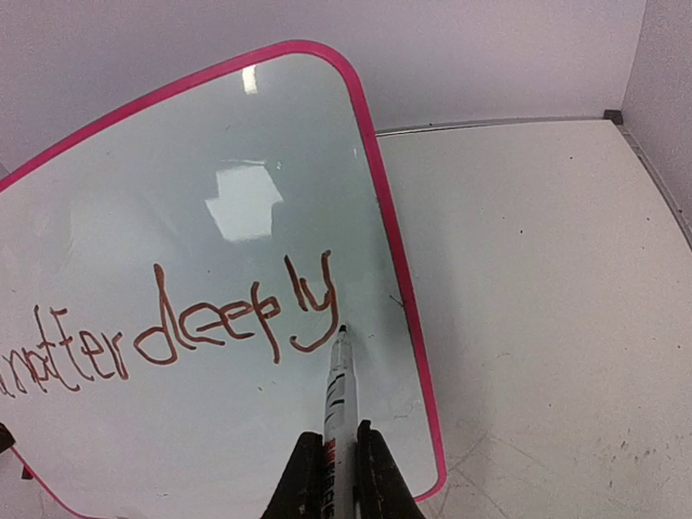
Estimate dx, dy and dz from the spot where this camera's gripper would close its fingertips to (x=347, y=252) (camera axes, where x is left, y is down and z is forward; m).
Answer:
(-0.002, -0.055, 0.065)

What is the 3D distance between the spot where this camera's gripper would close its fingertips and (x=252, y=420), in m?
0.112

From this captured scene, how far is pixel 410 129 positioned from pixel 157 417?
458mm

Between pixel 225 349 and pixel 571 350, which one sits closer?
pixel 225 349

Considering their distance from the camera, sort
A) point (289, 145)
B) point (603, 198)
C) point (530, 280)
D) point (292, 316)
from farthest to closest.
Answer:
point (603, 198) > point (530, 280) > point (292, 316) > point (289, 145)

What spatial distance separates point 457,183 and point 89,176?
0.361 meters

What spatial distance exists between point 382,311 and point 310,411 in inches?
2.68

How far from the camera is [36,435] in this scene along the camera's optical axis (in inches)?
7.88

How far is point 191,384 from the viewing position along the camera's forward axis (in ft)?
0.591

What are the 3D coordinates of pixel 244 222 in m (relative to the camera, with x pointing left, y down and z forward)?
(0.039, -0.016, 0.154)

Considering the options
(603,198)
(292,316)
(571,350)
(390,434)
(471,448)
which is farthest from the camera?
(603,198)

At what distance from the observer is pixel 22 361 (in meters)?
0.177

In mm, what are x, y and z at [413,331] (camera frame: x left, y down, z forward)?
(-36, 33, 172)

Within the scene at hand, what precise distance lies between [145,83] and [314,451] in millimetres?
544

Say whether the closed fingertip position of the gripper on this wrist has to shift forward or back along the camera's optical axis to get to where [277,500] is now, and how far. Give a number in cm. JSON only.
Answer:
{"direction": "back", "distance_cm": 3.0}

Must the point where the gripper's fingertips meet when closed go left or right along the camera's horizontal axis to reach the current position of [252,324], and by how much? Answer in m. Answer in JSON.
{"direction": "left", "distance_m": 0.042}

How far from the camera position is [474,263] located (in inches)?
13.32

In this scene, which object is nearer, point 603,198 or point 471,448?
point 471,448

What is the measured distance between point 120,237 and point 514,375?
0.291 meters

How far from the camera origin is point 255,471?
0.201 meters

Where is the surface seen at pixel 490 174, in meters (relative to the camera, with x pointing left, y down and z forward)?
(-0.174, -0.099, 0.395)

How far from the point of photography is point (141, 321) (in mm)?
168

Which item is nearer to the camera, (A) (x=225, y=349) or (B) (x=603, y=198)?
(A) (x=225, y=349)

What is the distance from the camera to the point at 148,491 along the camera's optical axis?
0.702ft

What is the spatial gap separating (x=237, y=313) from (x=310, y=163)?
0.075m

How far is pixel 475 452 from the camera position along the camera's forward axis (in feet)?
0.803

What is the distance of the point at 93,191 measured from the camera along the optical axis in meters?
0.146
